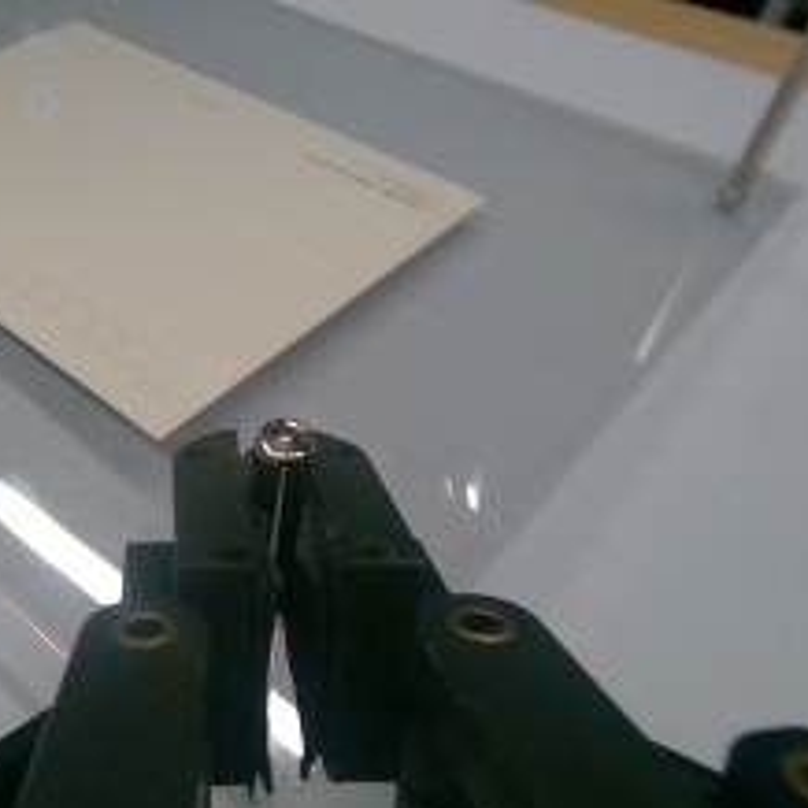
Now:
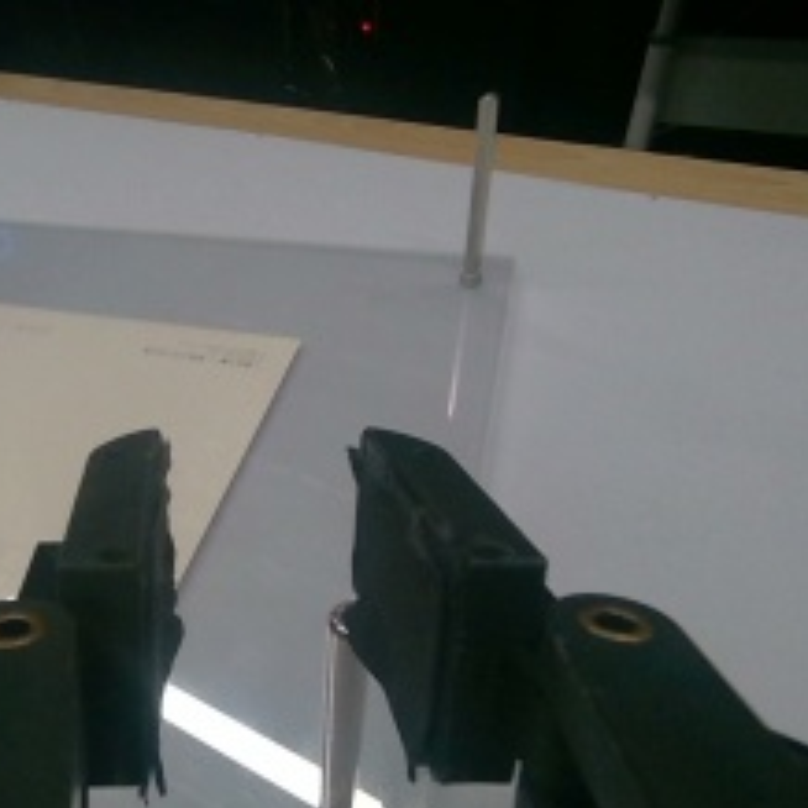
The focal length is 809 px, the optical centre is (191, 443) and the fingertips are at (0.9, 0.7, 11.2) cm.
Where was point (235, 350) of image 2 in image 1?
[406, 185]
